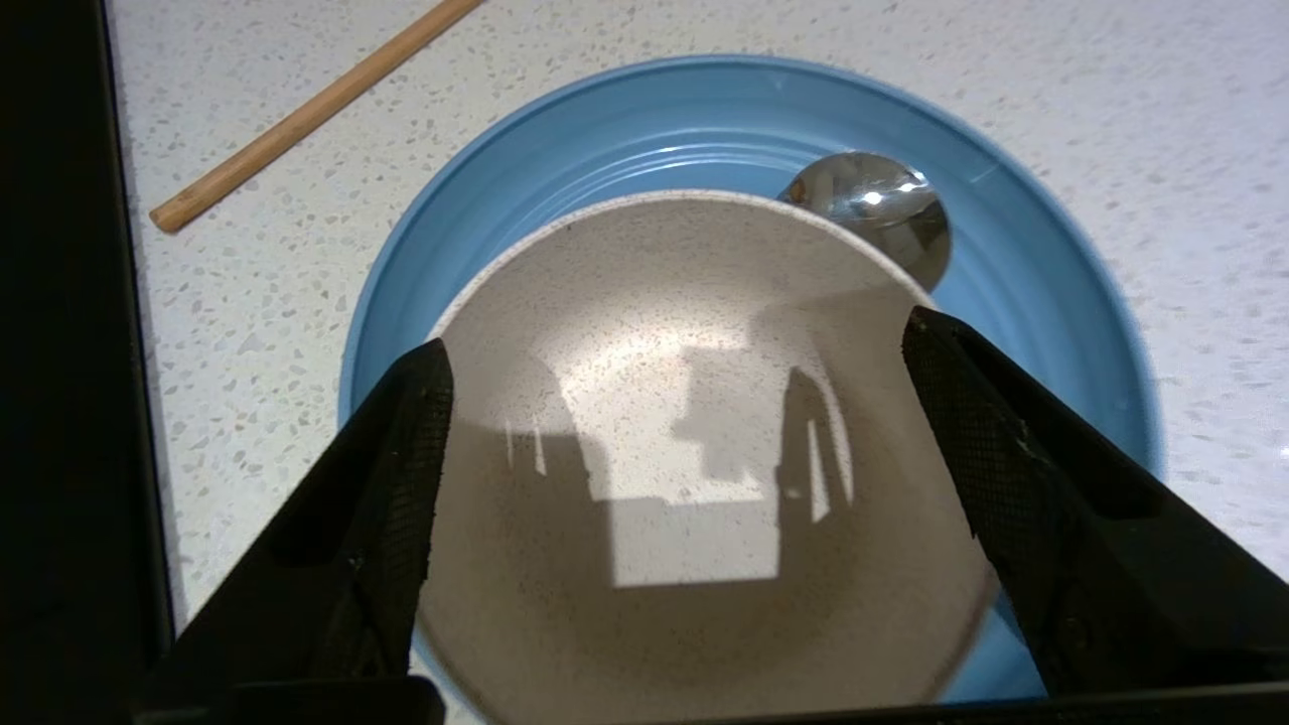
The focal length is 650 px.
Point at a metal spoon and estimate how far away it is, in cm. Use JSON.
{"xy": [857, 187], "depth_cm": 18.3}
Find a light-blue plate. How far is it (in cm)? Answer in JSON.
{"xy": [713, 122], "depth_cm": 20.5}
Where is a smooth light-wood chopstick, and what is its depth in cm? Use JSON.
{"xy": [207, 189], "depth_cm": 21.3}
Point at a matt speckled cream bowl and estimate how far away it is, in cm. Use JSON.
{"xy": [709, 560], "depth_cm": 16.4}
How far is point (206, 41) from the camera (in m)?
0.242
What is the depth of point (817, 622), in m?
0.152
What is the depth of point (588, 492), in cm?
17.0
